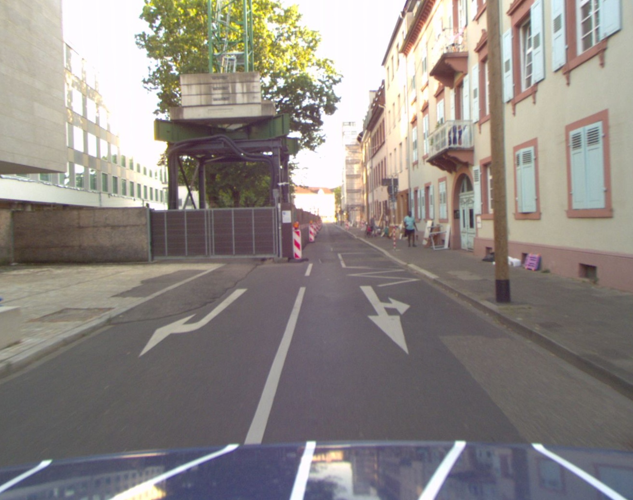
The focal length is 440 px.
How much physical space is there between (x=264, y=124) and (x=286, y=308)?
15.3 meters

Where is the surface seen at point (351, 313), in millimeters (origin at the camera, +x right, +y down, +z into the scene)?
(621, 1111, 7986)

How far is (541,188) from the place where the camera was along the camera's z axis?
1042 cm

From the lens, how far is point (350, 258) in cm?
1815

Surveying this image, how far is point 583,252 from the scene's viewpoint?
352 inches

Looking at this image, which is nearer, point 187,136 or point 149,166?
point 187,136

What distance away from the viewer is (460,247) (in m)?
17.9

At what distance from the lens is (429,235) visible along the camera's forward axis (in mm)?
21305

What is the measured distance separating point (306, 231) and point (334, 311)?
764 inches

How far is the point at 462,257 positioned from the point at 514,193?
4.46 meters

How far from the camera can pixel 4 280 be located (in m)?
12.7

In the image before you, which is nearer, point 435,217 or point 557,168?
point 557,168

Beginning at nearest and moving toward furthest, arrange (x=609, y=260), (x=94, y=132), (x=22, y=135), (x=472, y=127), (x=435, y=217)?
(x=609, y=260) → (x=22, y=135) → (x=472, y=127) → (x=435, y=217) → (x=94, y=132)

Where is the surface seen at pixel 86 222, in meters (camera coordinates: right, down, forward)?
(-8.47, -1.03, 16.10)

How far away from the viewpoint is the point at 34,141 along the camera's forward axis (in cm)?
1144

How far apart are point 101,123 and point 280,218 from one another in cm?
3432

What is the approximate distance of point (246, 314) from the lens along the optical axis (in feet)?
26.2

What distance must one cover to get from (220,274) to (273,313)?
5.99m

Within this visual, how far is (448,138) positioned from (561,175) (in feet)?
19.8

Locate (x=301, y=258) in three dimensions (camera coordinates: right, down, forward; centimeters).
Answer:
(-63, 32, 1856)

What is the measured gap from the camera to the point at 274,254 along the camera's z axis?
53.6ft

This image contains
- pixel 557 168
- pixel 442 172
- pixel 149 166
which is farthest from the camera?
pixel 149 166

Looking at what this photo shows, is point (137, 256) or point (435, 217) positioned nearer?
point (137, 256)
